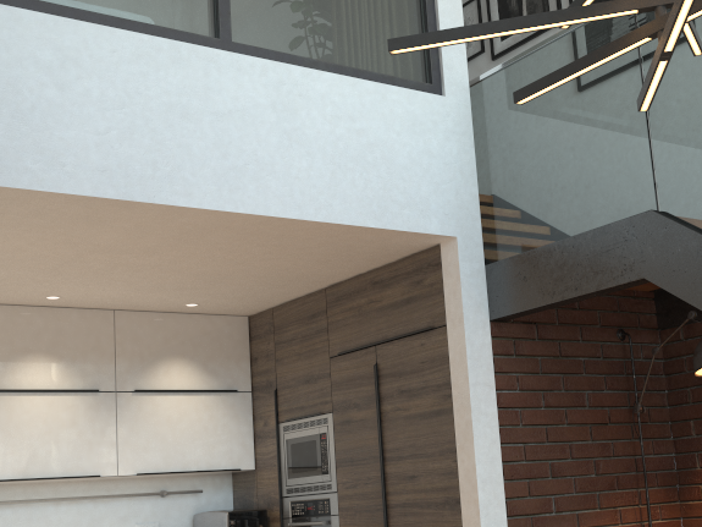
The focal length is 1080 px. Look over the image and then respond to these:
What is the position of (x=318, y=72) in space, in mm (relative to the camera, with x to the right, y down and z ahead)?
(-144, -845, 4855)

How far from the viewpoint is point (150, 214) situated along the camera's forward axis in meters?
4.43

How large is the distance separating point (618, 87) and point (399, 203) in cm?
110

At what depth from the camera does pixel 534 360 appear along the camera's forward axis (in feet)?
17.1

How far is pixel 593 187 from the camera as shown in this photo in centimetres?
464

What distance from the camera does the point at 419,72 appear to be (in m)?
5.25

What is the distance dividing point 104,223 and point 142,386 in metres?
2.00

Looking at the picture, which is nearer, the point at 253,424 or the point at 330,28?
the point at 330,28

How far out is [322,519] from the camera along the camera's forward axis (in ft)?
21.5

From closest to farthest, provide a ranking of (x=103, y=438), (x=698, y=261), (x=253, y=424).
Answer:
(x=698, y=261)
(x=103, y=438)
(x=253, y=424)

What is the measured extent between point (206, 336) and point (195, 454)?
0.71m

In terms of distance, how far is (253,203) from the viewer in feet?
14.8

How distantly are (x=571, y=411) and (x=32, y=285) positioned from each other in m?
2.78

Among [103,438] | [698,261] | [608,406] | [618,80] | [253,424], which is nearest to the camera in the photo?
[698,261]

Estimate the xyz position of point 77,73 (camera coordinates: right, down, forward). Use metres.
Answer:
(-1.04, -0.72, 4.22)

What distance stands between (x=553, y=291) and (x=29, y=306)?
2.96 meters

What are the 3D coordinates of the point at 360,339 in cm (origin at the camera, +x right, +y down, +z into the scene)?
(5, 40, 572)

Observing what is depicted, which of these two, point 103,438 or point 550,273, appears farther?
point 103,438

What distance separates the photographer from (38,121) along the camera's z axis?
4095 mm

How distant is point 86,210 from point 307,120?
41.0 inches

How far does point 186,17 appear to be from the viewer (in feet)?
15.1

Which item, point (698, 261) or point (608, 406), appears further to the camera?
point (608, 406)

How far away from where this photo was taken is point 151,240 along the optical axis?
483cm
